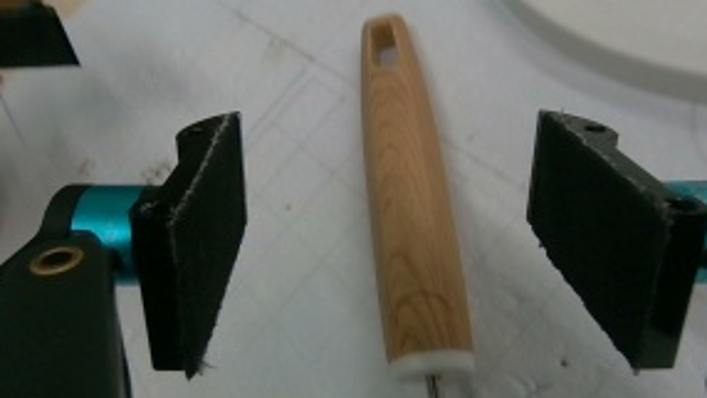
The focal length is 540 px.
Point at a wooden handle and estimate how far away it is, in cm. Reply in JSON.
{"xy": [409, 206], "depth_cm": 14.7}
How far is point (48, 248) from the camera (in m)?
0.067
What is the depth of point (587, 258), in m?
0.082
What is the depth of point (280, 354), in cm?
16.2
